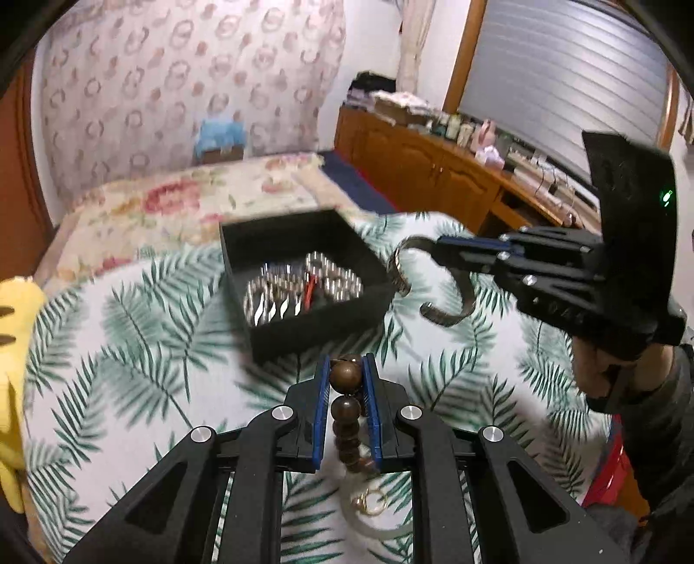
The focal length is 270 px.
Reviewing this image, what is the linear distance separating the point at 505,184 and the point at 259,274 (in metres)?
1.258

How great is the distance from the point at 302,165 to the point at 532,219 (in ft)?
3.902

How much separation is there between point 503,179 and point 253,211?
3.781 ft

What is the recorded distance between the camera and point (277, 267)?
26.5 centimetres

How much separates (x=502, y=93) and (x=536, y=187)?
0.700 meters

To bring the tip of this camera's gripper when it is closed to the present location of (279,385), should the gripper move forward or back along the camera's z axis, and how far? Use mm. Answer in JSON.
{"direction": "forward", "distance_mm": 68}

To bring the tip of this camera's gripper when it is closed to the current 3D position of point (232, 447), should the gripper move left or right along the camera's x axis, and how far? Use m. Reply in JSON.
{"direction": "left", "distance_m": 0.035}

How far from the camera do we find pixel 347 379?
0.111 m

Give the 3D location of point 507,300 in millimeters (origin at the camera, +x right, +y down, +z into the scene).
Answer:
(228, 7, 330)

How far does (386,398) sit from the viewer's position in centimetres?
8.9

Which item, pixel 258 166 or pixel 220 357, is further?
pixel 258 166

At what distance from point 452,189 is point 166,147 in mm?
1909

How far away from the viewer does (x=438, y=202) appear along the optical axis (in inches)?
55.45

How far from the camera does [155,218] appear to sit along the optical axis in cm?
75.3

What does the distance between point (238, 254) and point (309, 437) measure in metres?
0.228

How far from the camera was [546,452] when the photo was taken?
18.0cm

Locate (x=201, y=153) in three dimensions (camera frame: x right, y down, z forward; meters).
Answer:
(-0.969, -0.950, 1.414)

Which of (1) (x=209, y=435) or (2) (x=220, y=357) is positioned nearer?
(1) (x=209, y=435)

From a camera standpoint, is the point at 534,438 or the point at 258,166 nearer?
the point at 534,438

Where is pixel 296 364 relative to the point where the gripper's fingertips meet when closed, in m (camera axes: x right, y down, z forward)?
(-0.041, 0.022, 0.083)

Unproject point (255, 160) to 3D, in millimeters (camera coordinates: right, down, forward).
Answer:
(-464, -686, 1180)

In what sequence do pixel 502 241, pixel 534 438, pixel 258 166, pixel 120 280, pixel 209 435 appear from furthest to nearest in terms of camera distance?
pixel 258 166 > pixel 120 280 > pixel 534 438 > pixel 502 241 > pixel 209 435

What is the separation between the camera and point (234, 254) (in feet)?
0.835

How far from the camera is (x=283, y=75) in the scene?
1.408 meters

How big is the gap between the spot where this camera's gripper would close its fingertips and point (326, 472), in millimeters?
95

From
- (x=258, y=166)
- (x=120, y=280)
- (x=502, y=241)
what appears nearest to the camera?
(x=502, y=241)

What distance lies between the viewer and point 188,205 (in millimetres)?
835
